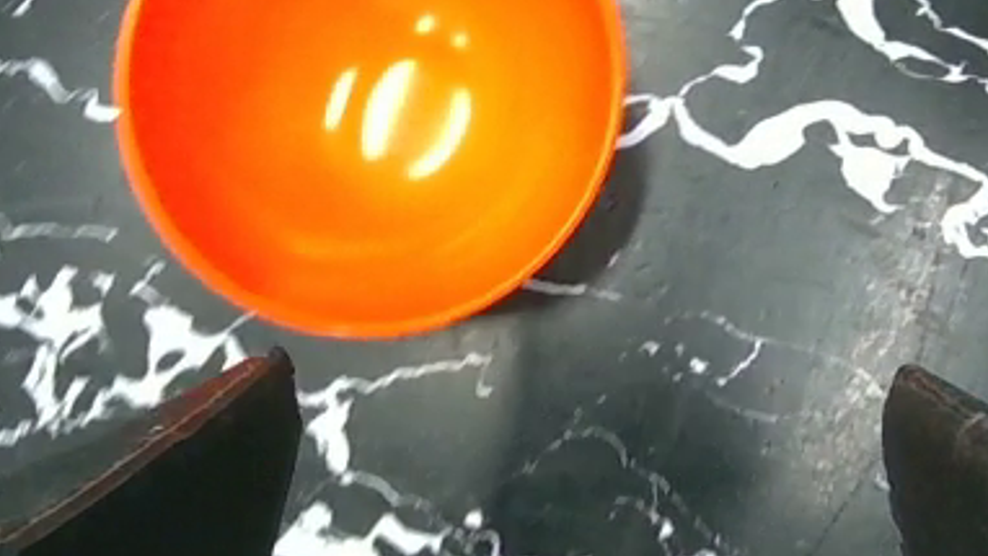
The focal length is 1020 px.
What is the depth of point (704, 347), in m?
0.271
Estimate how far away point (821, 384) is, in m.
0.269
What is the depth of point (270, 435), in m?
0.137
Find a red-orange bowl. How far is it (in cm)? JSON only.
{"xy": [371, 53], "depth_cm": 25.3}
